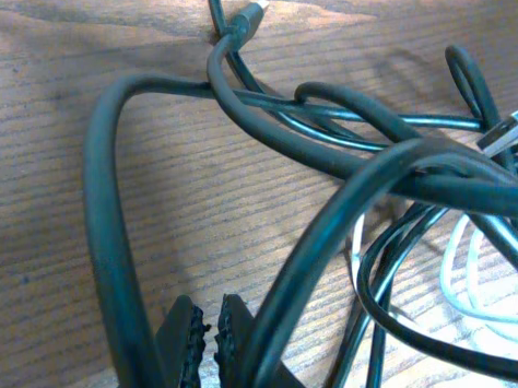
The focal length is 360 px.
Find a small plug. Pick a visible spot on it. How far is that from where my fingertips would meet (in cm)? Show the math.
Where the fingertips would meet: at (205, 317), depth ≈ 9.5 cm
Small plug: at (245, 22), depth ≈ 15.5 cm
Forward = object depth - fingertip depth = 15.5 - 9.5 = 6.0 cm
Right of the fingertips ≈ 1.7 cm
Down from the fingertips ≈ -10.8 cm
Straight-line distance = √(forward² + right² + down²) = √(6.0² + 1.7² + (-10.8)²) = 12.5 cm
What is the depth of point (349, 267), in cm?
14.8
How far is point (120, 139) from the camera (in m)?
0.131
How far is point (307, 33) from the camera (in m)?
0.169
